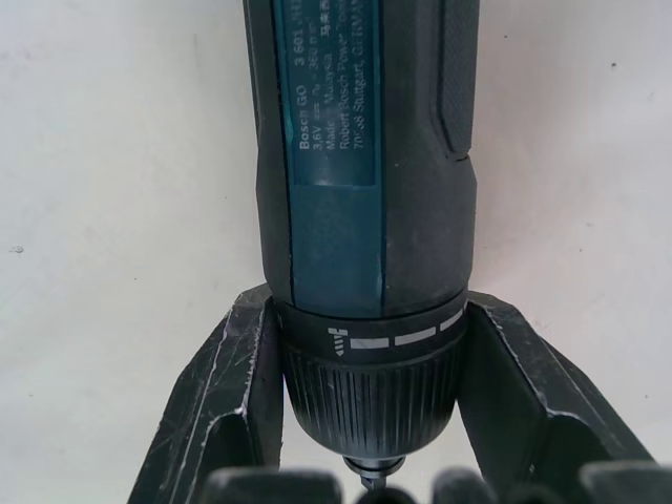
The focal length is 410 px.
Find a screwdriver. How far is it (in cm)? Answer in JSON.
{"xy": [362, 83], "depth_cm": 5.9}
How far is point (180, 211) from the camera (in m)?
0.097
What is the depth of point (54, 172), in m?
0.095
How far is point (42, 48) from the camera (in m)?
0.083
